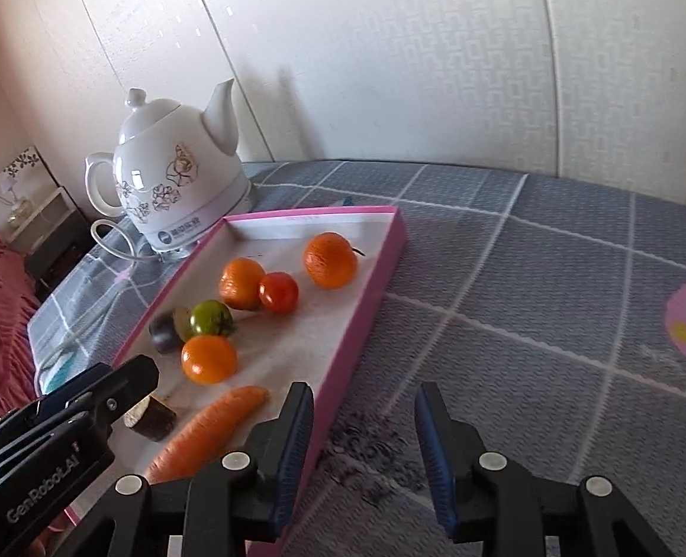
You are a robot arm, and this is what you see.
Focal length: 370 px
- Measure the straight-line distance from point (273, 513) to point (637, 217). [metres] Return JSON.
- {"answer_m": 0.310}
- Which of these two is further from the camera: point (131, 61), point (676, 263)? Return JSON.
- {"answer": "point (131, 61)"}
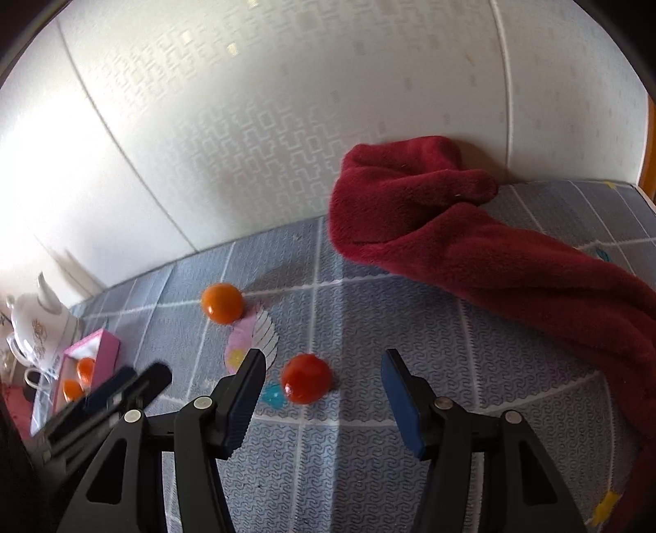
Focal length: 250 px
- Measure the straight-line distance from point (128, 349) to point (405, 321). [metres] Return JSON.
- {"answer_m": 0.303}
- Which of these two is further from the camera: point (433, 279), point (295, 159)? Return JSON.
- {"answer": "point (295, 159)"}
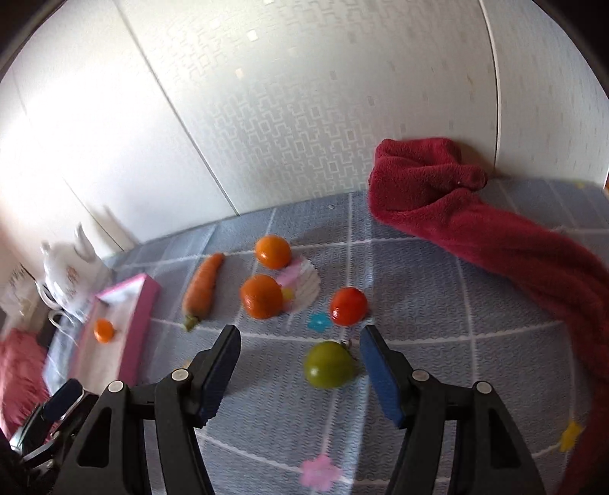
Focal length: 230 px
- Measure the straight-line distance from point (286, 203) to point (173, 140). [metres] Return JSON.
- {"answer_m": 0.191}
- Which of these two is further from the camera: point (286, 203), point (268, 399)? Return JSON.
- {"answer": "point (286, 203)"}
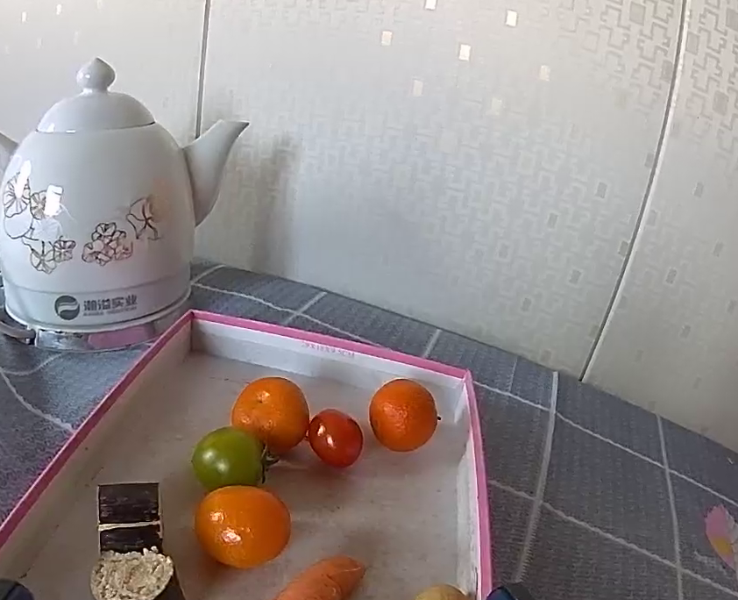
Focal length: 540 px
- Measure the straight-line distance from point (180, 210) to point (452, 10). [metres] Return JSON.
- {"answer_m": 0.264}
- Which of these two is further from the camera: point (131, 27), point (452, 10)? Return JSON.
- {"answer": "point (131, 27)"}
